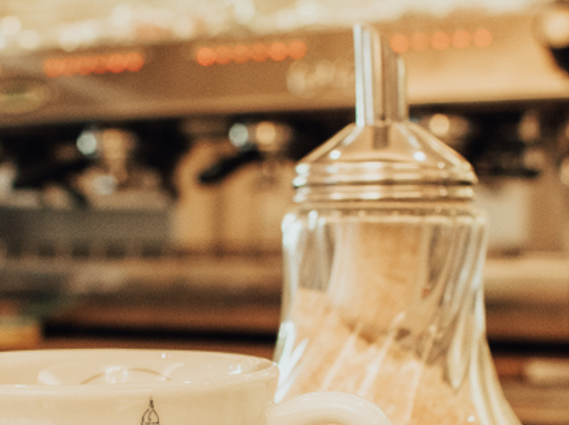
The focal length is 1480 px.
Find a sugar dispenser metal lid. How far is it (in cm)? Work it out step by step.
Pixel: (381, 142)
Opposite edges: (356, 25), (395, 200)
Span in pixels = √((395 − 356)² + (200 − 25)²) = 179 px
Real span ≈ 5.0 cm
Depth = focal length × real span ÷ span in pixels = 1480 × 5.0 ÷ 179 = 41.3 cm
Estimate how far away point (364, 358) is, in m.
0.43
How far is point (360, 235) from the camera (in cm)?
42.3
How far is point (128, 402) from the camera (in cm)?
30.9
